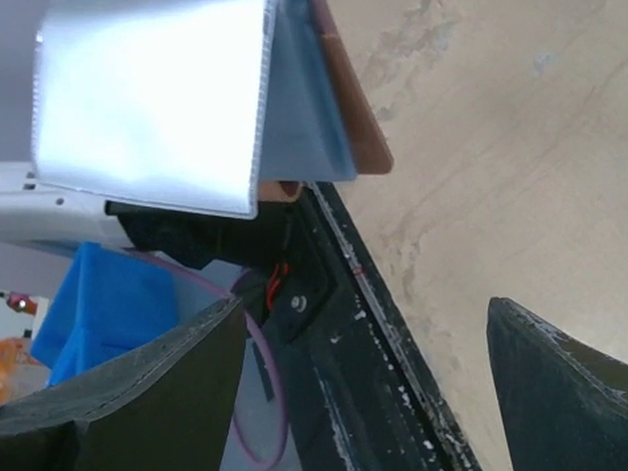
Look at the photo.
The surface at x=139, y=428 and the surface at x=409, y=281: distance, in inches? Leave out the unit.
12.4
Depth-wise, the surface at x=548, y=334 or the surface at x=295, y=420: which comes first?
surface at x=548, y=334
Looking at this photo, what's the depth of the surface at x=139, y=428, in inches? Leave out the unit.
3.3
Tell me the distance from the viewpoint to the surface at x=409, y=281. [inches] Leave out the unit.
15.2
From the camera's point of view, which is nearer: the surface at x=418, y=49 or the surface at x=460, y=113?
surface at x=460, y=113
Can you tell if the surface at x=529, y=256 is more than 29 inches away from the camera? Reply YES or NO.
NO.
